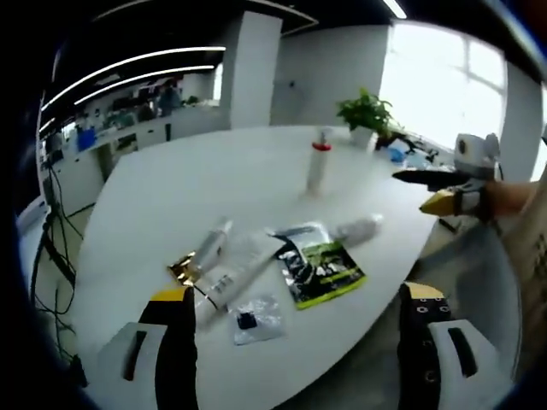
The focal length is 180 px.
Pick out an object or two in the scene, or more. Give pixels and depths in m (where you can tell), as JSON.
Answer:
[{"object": "red ring", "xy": [321, 146]}, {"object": "white table", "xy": [171, 196], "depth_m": 0.383}, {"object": "white tube", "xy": [231, 275], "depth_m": 0.214}, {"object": "potted plant", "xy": [367, 111], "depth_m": 0.880}]

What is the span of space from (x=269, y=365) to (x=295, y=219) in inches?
10.57

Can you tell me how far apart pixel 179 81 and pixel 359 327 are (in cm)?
642.1

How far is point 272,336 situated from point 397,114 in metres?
2.579

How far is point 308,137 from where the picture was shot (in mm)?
1009

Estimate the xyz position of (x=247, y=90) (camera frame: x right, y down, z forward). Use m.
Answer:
(-0.677, -1.810, 2.261)

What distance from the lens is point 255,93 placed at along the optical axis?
236.8 cm

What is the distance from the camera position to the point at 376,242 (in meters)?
0.329

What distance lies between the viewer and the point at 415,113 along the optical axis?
1.641m

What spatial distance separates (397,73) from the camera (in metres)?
1.543

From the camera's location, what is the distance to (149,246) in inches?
9.88

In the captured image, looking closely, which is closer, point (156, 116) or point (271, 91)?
point (271, 91)

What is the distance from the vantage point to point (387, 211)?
1.408 ft

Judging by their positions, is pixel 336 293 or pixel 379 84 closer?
pixel 336 293

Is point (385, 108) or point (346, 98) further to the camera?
point (346, 98)

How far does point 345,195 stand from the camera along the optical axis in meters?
0.473

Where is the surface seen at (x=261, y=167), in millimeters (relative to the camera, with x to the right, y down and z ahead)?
(-96, -135, 564)

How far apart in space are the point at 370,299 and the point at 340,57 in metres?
3.072
